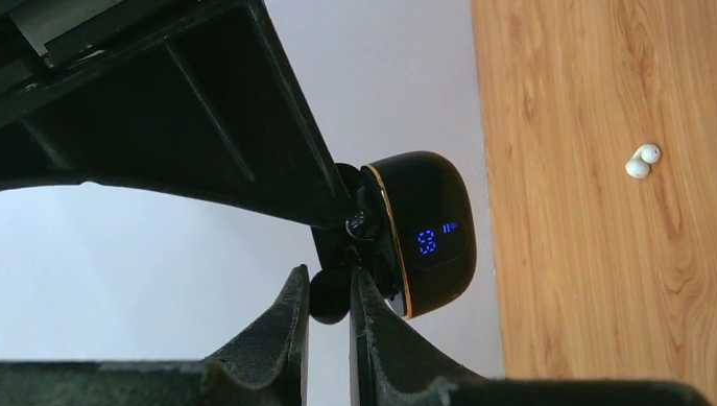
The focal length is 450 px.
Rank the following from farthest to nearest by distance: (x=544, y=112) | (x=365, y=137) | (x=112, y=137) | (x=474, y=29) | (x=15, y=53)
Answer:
1. (x=474, y=29)
2. (x=365, y=137)
3. (x=544, y=112)
4. (x=112, y=137)
5. (x=15, y=53)

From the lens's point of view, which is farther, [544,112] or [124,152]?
[544,112]

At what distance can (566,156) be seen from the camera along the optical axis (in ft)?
1.583

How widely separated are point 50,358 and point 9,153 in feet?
2.028

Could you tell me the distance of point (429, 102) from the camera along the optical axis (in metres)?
0.725

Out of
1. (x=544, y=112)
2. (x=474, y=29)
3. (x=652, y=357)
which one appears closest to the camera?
(x=652, y=357)

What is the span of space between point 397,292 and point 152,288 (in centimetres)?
56.9

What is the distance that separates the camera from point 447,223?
0.139 meters

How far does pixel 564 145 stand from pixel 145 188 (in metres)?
0.462

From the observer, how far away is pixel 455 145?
713 mm

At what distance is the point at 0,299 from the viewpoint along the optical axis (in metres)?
0.590

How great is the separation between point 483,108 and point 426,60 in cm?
12.1

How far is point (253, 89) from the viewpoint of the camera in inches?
4.95

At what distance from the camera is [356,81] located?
72.1 cm

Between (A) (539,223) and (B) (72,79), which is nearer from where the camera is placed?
(B) (72,79)

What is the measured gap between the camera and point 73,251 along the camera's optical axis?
61.3cm

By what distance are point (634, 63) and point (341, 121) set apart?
410 millimetres

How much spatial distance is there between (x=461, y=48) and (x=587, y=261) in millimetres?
437

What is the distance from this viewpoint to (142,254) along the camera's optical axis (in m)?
0.622

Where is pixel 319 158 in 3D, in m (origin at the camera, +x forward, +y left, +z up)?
(0.141, 0.012, 0.014)

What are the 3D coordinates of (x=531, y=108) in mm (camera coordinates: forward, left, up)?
(560, -209, 115)

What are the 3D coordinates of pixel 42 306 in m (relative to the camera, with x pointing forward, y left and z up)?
(0.594, 0.437, -0.143)

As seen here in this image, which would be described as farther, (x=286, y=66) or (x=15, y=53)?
(x=286, y=66)
